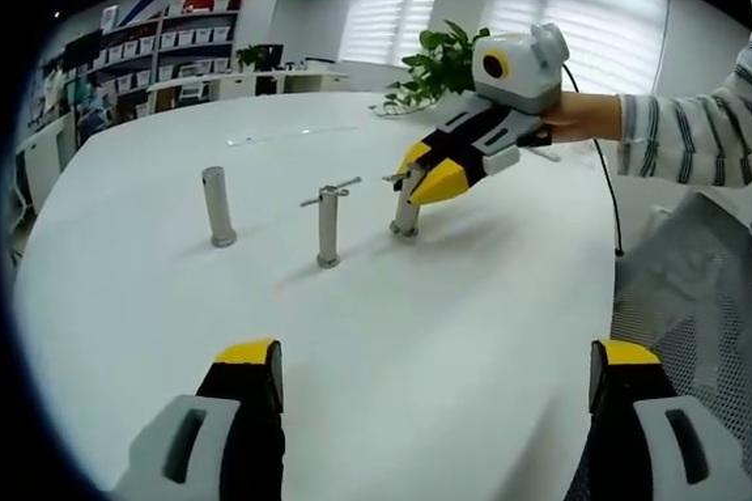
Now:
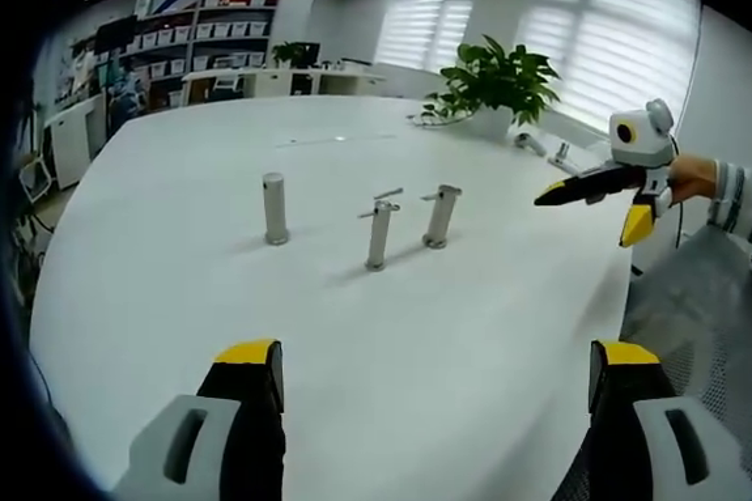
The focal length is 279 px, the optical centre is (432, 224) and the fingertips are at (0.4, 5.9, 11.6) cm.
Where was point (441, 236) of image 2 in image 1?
[410, 223]
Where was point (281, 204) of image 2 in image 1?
[224, 200]
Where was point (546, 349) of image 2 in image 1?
[535, 339]
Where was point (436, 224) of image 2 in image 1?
[402, 211]
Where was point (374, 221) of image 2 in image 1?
[320, 209]
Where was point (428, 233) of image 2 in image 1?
[395, 221]
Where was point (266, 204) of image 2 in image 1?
[207, 202]
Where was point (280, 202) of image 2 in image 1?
[222, 198]
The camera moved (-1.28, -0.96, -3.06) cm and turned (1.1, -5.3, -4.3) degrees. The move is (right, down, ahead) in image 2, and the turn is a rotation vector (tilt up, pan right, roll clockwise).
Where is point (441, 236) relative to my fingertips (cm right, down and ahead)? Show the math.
Same point in image 1: (410, 223)
Lens distortion: small
With the camera's turn undone = (410, 223) rotated by (-1.1, 5.3, 4.3) degrees = (436, 228)
Shift in y = 228 - 236 = -8 px, too small to triangulate
Depth by eye ≈ 29.0 cm
Right of the camera = (x - centre x) × depth / focal length = (441 - 432) × 29.0 / 279 = 0.9 cm
Down from the camera = (y - centre y) × depth / focal length = (236 - 224) × 29.0 / 279 = 1.2 cm
From the fingertips = (right, down, depth) - fingertips = (0.9, 1.2, 29.0) - (0.4, 5.9, 11.6) = (0.5, -4.7, 17.4) cm
Is that point where the fingertips would close? no
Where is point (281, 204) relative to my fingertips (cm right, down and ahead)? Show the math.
Same point in image 1: (224, 200)
Lens distortion: too large to triangulate
Depth by eye ≈ 22.2 cm
Right of the camera ≈ -13.4 cm
Down from the camera ≈ -1.8 cm
From the fingertips = (right, down, depth) - fingertips = (-13.4, -1.8, 22.2) - (0.4, 5.9, 11.6) = (-13.8, -7.7, 10.6) cm
Is that point where the fingertips would close? no
